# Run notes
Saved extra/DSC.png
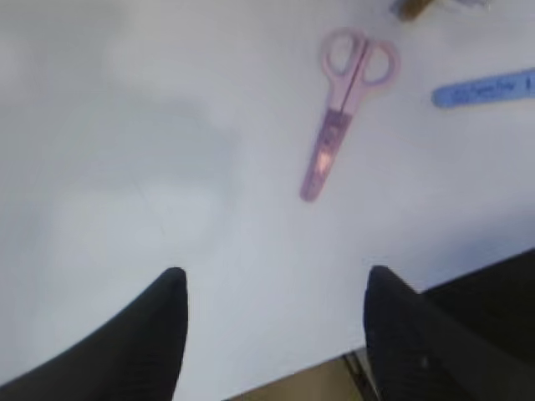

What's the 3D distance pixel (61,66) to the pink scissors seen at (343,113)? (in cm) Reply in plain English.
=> About 20.1cm.
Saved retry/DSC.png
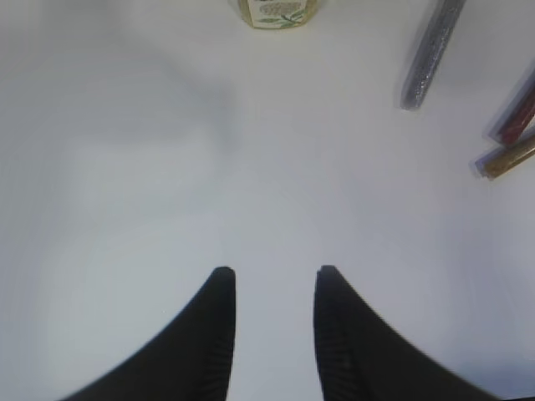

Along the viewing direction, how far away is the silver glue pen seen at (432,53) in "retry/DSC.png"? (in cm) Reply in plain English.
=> I'd estimate 32.4cm.
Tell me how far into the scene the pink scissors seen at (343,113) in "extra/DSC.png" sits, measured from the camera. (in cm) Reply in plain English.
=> Around 28.5cm.
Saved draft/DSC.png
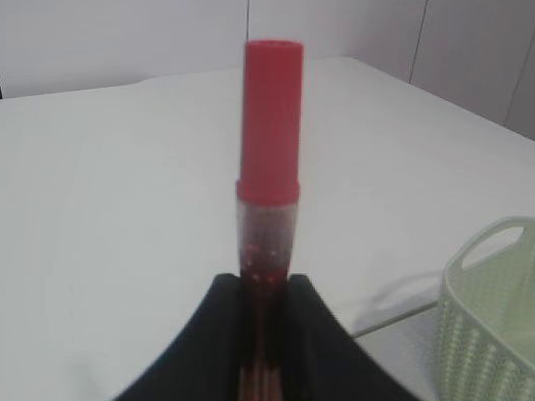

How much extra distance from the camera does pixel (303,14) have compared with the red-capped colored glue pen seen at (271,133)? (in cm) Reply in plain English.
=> About 78.5cm further away.
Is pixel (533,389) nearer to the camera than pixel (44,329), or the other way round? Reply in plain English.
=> It's pixel (533,389).
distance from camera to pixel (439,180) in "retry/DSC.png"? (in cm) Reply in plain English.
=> It's 33.6cm away.
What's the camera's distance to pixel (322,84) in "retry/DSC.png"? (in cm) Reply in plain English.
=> I'd say 33.4cm.
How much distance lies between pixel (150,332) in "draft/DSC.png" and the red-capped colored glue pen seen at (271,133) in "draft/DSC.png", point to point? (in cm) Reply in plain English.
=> approx 29.2cm
